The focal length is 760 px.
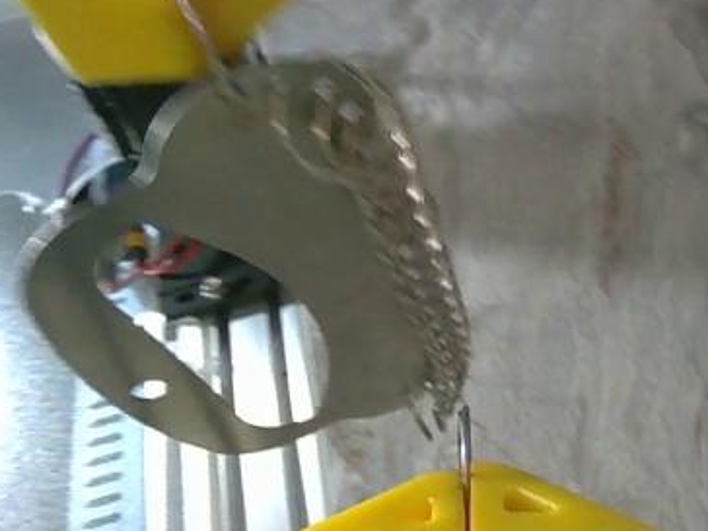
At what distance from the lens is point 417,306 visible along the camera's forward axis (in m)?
0.186

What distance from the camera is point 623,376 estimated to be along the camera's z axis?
37.4cm

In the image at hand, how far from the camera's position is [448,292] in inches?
7.25

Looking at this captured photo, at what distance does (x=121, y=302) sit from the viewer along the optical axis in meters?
0.475

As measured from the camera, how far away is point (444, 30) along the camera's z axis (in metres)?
0.556

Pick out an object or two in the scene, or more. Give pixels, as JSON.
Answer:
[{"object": "keyring", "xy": [251, 172]}]

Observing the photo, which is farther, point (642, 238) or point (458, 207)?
point (458, 207)

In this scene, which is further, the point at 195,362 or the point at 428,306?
the point at 195,362

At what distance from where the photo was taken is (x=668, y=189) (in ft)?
1.413

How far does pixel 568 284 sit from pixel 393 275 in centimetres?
26.0

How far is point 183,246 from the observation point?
1.551 feet

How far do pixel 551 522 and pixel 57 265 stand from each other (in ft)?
0.362

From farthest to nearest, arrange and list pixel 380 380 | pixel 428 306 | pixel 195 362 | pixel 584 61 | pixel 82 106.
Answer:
pixel 82 106
pixel 584 61
pixel 195 362
pixel 380 380
pixel 428 306

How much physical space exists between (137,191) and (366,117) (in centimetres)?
4.3

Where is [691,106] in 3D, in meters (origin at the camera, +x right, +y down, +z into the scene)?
(0.217, -0.103, 0.462)

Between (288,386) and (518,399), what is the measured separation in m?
0.122

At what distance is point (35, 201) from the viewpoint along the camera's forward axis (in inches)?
21.20

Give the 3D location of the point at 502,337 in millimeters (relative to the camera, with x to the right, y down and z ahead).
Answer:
(80, 39, 403)
